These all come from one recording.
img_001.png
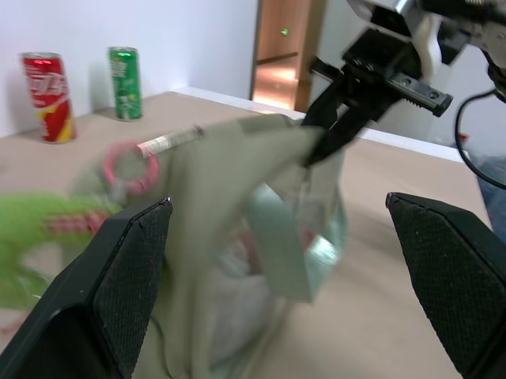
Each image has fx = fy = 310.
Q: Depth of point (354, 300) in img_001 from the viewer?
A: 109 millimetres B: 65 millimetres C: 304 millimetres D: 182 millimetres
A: C
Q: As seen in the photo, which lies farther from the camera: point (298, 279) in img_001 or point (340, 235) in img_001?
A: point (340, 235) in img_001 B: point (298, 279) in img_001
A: A
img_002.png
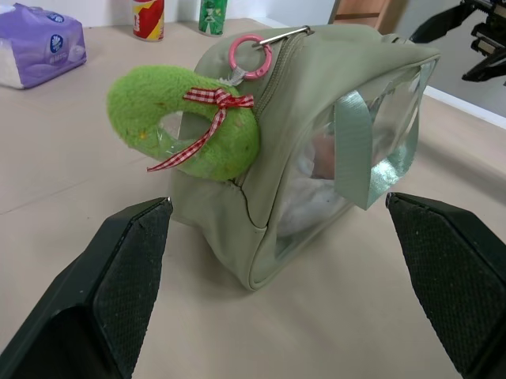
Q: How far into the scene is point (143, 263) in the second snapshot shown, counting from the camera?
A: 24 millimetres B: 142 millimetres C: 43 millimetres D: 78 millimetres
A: D
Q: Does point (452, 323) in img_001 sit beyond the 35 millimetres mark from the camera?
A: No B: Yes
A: B
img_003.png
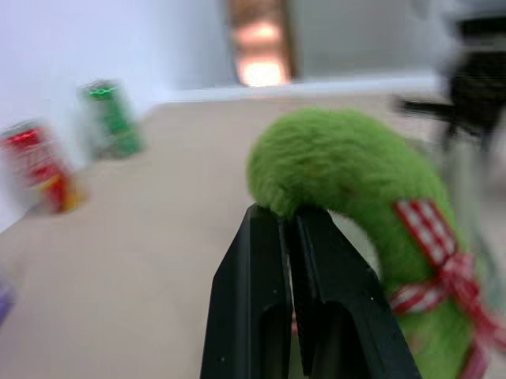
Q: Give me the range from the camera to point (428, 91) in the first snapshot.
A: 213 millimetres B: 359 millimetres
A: A
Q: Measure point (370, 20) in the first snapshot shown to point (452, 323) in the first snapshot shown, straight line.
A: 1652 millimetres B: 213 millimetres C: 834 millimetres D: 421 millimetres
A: B
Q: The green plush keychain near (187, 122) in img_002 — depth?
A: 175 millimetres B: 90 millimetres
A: A
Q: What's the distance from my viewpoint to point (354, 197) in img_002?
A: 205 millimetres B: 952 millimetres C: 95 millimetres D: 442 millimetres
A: A
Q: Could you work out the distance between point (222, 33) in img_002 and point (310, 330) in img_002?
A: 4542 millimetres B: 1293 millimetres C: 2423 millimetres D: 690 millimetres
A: D
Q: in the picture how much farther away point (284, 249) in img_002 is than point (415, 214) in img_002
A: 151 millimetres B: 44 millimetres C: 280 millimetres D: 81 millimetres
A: A
